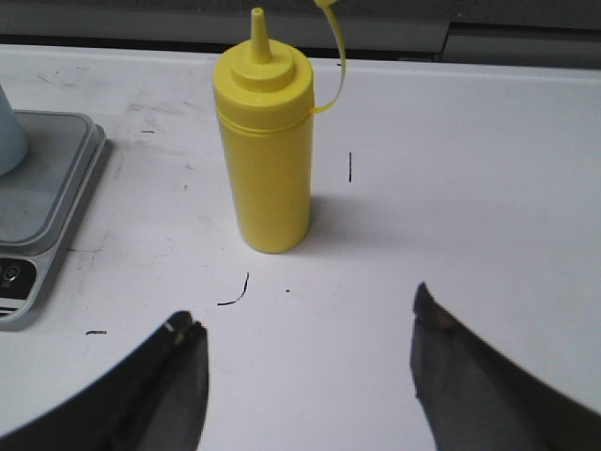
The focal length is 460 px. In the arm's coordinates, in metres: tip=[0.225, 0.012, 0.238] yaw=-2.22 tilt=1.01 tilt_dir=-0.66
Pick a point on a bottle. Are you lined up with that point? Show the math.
Bottle: at (261, 77)
Spot straight below the gripper: below the picture
Offset right in the picture: about -0.022 m
Offset up in the picture: about 0.173 m
Picture right, in the arm's axes = (cos(yaw), sin(yaw)) = (cos(-2.22), sin(-2.22)) = (-0.605, -0.797)
Picture up, in the arm's axes = (-sin(yaw), cos(yaw)) = (0.797, -0.605)
Move = offset right * picture right + offset up * picture up = -0.022 * (-0.605, -0.797) + 0.173 * (0.797, -0.605) = (0.151, -0.087) m
Target = tip + move = (0.225, 0.012) + (0.151, -0.087) = (0.376, -0.075) m
Distance to move = sqrt(0.151^2 + (-0.087)^2) = 0.174 m
Lined up (within 0.02 m)? 0.174 >= 0.02, so no
